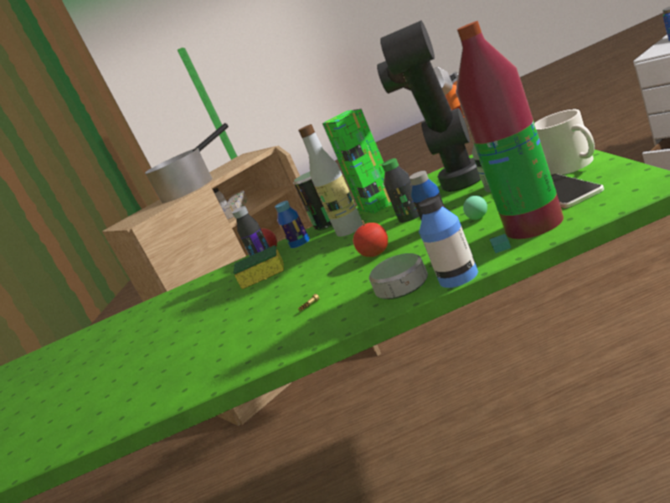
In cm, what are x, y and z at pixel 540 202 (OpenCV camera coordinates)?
(29.5, -7.0, 89.6)

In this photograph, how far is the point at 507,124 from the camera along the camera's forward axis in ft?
2.811

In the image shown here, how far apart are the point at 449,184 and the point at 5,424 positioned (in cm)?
93.5

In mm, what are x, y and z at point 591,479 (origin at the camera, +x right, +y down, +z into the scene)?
(562, 499, 1368)

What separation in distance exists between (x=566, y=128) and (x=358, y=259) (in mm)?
419

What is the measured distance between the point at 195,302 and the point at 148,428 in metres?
0.441

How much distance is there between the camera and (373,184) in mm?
1326

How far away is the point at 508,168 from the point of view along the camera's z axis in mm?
881

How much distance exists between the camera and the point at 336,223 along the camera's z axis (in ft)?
4.202

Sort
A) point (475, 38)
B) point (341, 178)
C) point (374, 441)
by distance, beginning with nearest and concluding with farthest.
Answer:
point (475, 38), point (341, 178), point (374, 441)

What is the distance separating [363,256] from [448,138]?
0.966ft

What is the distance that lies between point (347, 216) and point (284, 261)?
16.1cm

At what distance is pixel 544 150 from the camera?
1094mm

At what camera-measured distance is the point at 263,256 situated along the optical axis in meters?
1.242

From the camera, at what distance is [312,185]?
4.413 feet

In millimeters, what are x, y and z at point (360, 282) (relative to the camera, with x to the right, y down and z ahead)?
(42, 52, 1027)

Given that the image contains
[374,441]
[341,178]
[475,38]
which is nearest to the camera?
[475,38]

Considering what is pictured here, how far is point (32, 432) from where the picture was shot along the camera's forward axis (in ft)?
3.377

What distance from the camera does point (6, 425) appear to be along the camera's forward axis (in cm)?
110.5

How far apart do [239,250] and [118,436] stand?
131.0cm

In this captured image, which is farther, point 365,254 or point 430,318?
point 365,254

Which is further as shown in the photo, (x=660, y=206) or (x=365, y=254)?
(x=365, y=254)
